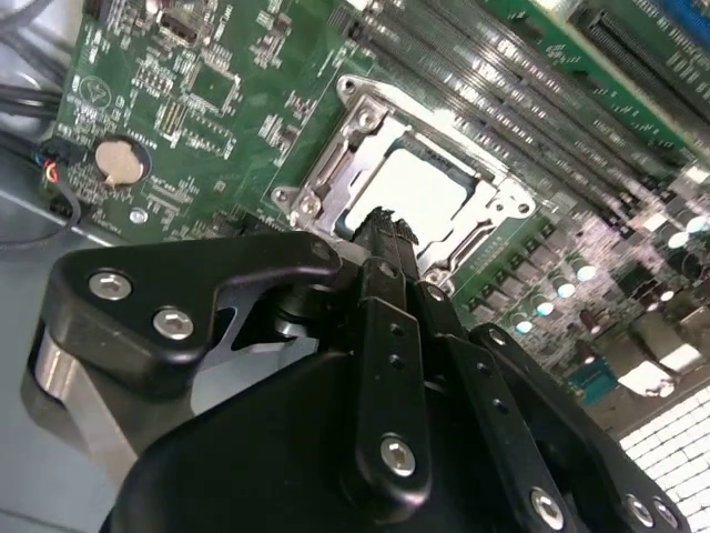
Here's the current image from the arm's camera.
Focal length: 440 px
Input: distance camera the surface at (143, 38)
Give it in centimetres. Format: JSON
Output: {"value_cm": 16.5}
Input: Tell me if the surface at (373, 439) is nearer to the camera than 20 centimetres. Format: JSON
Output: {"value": true}
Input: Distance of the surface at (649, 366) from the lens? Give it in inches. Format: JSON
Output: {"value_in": 8.3}
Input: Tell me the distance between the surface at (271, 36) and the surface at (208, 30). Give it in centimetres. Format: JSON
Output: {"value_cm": 2.4}
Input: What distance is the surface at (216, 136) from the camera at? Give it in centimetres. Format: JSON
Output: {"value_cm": 18.5}
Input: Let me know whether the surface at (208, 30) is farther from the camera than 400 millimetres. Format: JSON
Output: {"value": false}
